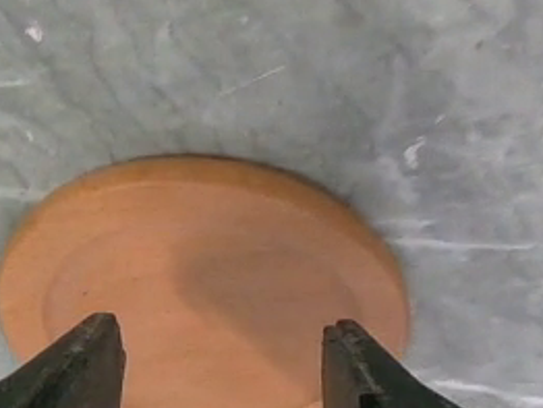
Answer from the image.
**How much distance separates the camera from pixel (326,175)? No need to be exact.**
16 centimeters

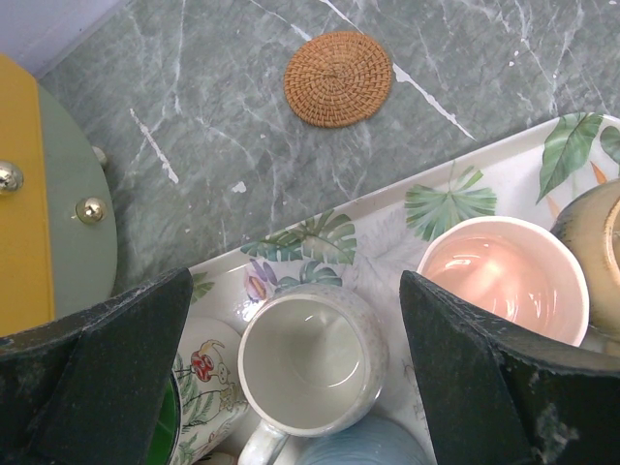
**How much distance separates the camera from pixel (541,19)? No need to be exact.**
32 centimeters

